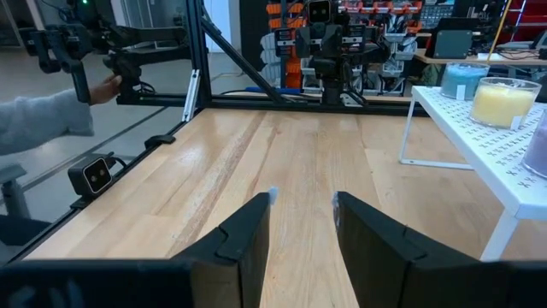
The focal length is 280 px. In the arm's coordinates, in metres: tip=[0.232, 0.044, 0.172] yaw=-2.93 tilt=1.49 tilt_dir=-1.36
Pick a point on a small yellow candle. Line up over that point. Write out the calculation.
Small yellow candle: at (502, 105)
Spot straight below the gripper: below the image
Offset right in the image ≈ 0.218 m
Offset up in the image ≈ 0.179 m
Image right, in the arm's axes = (cos(yaw), sin(yaw)) = (cos(-2.93), sin(-2.93)) = (-0.978, -0.210)
Image up, in the arm's axes = (-sin(yaw), cos(yaw)) = (0.210, -0.978)
Move = offset right × image right + offset up × image up = 0.218 × (-0.978, -0.210) + 0.179 × (0.210, -0.978) = (-0.176, -0.221) m
Target = tip + move = (0.232, 0.044) + (-0.176, -0.221) = (0.056, -0.177) m
Distance to move = √((-0.176)² + (-0.221)²) = 0.283 m
Lined up before moving (within 0.02 m)? 0.283 ≥ 0.02, so no
